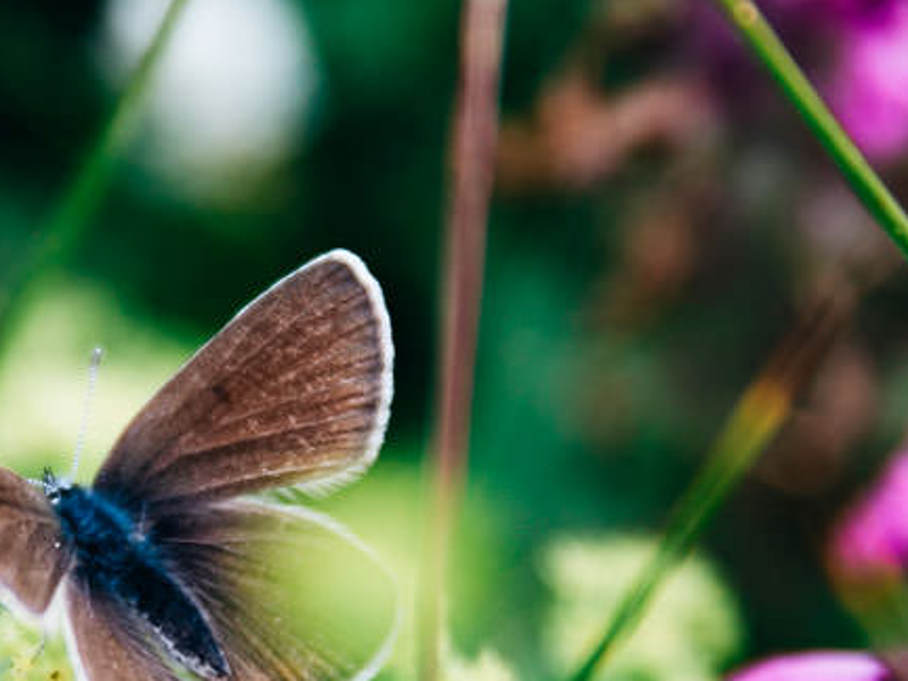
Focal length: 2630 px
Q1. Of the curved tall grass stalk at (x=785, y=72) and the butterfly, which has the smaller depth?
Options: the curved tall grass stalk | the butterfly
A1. the curved tall grass stalk

